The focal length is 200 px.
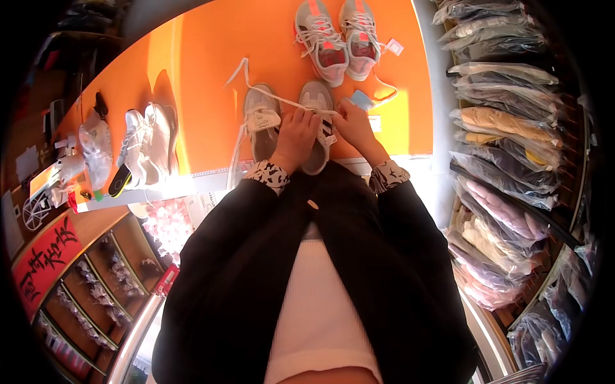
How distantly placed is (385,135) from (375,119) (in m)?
0.055

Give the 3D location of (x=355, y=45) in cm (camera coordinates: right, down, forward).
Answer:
(13.3, -39.0, 38.4)

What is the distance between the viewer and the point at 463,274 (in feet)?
3.656

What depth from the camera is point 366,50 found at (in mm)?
390

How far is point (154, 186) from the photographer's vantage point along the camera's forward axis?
18.47 inches

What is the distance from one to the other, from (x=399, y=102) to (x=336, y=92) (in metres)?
0.196

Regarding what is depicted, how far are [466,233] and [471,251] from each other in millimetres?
189

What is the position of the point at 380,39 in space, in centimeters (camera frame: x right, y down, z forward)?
(22.5, -45.7, 40.4)

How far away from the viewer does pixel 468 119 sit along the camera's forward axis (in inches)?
36.07

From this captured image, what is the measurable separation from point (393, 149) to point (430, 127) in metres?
0.154

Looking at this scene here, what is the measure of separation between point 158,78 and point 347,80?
59.8 centimetres

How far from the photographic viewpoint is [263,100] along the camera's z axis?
1.403ft

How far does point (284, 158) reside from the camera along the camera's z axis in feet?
1.284

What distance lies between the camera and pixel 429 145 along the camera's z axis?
51.3 centimetres

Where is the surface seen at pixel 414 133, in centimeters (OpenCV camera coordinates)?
(33.8, -19.0, 51.2)

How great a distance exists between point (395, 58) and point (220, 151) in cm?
58.9

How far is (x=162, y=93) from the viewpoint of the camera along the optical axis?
0.444 metres

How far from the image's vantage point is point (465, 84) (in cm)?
81.3
